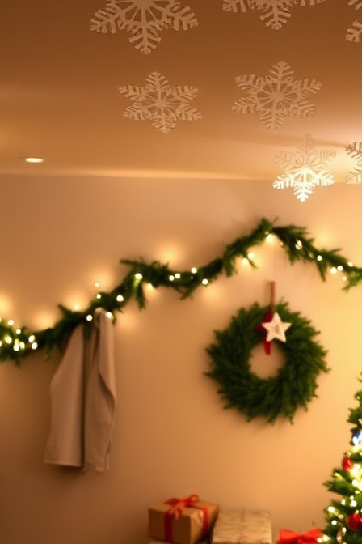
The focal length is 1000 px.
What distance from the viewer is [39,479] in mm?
6567

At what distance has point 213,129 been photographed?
4260mm

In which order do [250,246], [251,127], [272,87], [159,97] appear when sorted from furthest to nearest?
1. [250,246]
2. [251,127]
3. [272,87]
4. [159,97]

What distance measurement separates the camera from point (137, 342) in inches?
257

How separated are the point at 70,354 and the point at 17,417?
57 centimetres

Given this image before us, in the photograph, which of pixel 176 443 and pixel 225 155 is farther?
pixel 176 443

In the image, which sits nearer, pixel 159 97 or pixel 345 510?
pixel 159 97

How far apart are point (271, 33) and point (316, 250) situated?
3904 mm

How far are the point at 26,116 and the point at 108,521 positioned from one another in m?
3.29

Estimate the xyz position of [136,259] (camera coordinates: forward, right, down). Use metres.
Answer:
(6.55, -0.29, -0.08)

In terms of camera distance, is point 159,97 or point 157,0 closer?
point 159,97

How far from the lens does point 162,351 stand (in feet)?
21.4

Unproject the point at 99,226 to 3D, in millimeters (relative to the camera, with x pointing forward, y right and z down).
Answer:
(6560, -526, -300)

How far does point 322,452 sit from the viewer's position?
6.39m

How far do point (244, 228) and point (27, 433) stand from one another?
6.29 ft

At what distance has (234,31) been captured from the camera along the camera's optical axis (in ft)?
8.15

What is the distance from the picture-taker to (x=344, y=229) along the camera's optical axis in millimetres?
6407

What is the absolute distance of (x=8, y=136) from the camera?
475 cm

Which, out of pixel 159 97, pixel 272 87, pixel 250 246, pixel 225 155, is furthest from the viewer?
pixel 250 246

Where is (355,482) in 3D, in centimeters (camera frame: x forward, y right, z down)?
(527, 92, 111)

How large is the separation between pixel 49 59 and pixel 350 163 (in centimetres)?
272

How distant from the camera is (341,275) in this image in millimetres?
6445

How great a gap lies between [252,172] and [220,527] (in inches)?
83.3
